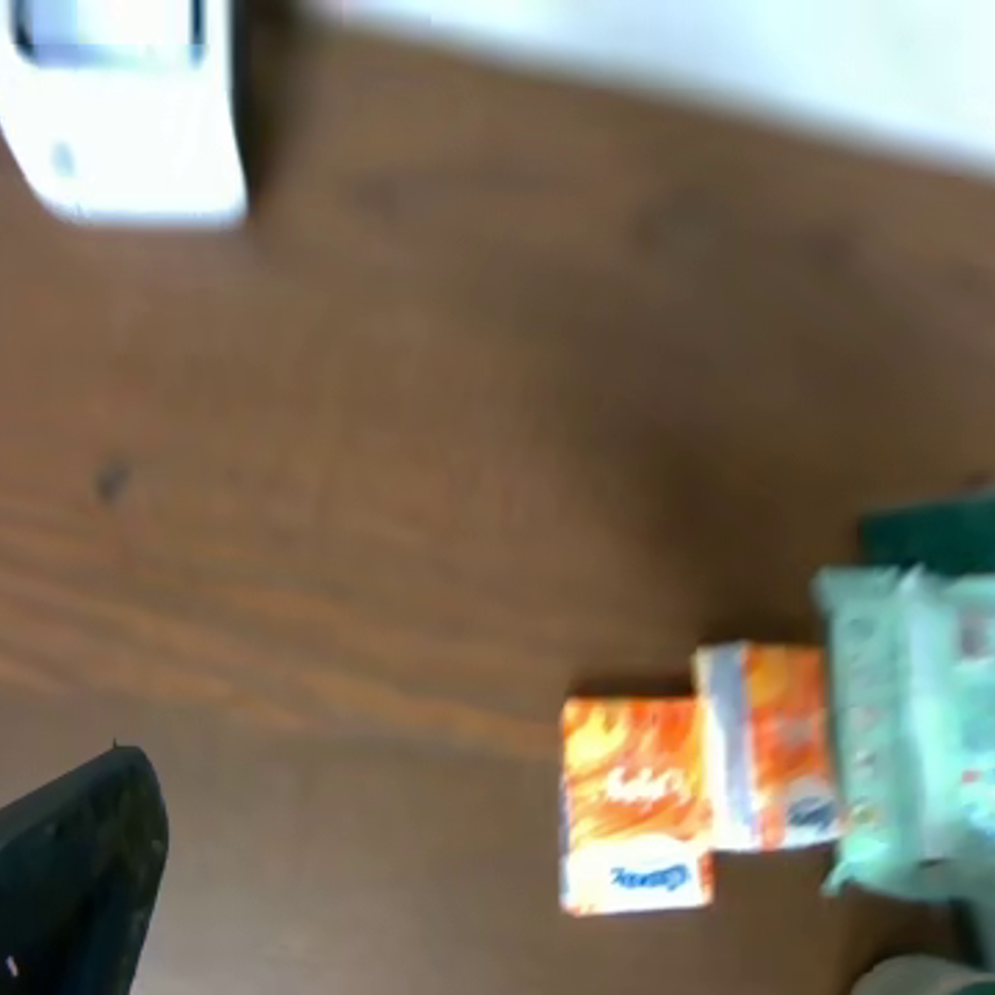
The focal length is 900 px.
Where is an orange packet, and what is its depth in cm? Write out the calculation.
Pixel: (637, 869)
Opposite edges: (637, 700), (637, 910)
Span in pixels = 910 − 700 = 210 px
Real span ≈ 7.3 cm
Distance from the camera = focal length × real span ÷ span in pixels = 900 × 7.3 ÷ 210 = 31.3 cm
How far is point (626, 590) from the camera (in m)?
0.384
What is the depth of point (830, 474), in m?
0.417
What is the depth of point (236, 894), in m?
0.323
